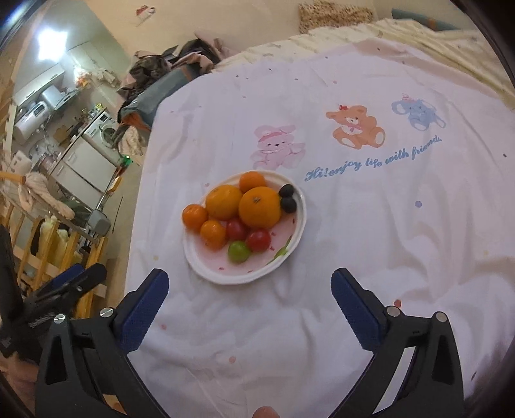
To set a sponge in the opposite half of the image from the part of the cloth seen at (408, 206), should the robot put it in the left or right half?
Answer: left
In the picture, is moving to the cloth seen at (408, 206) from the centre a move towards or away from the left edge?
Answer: away from
